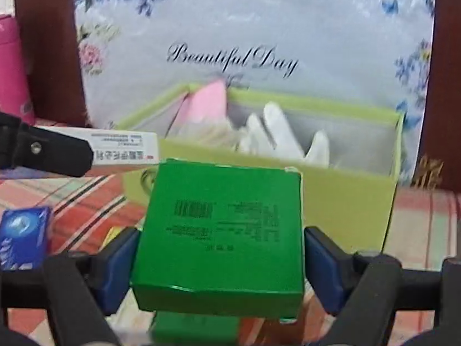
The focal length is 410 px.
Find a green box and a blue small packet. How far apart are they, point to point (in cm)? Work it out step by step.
Green box: pixel (222, 239), depth ≈ 12.7 cm
Blue small packet: pixel (22, 237), depth ≈ 35.6 cm
Difference across the image ≈ 20.1 cm
Depth difference = 35.6 - 12.7 = 22.9 cm
Straight-line distance = sqrt(difference across the image^2 + depth difference^2) = sqrt(20.1^2 + 22.9^2) = 30.5 cm
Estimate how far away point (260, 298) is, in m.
0.114
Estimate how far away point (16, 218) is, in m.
0.381
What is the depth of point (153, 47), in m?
0.535
